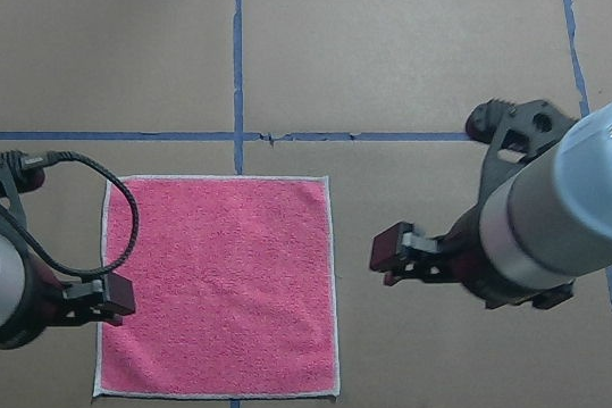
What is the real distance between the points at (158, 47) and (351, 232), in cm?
31.9
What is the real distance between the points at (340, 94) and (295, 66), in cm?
6.3
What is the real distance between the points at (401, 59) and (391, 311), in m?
0.308
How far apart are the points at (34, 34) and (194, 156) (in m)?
0.249
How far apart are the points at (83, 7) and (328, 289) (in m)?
0.454
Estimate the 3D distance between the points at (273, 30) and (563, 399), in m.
0.521
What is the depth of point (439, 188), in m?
0.883
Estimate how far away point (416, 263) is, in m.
0.628
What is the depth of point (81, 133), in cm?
90.0
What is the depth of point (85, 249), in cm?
85.2
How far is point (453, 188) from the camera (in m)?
0.884
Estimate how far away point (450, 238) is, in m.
0.561
